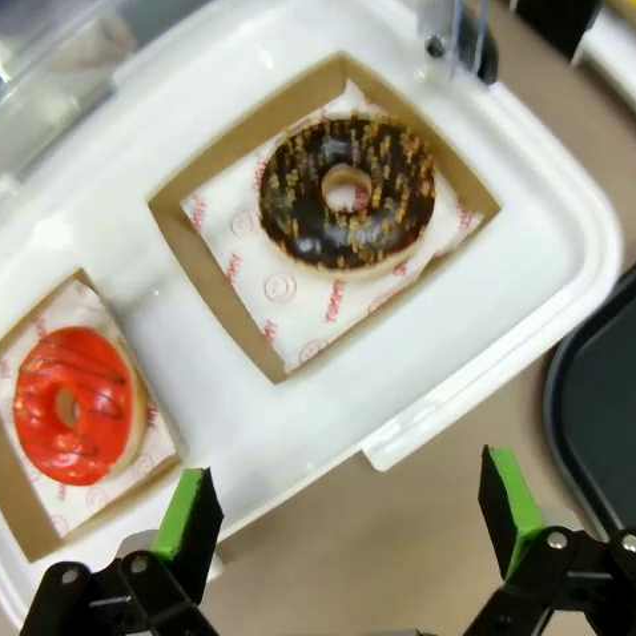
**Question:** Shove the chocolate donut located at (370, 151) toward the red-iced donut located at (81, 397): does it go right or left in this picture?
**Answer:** Left

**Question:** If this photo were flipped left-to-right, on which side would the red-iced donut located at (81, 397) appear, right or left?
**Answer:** Right

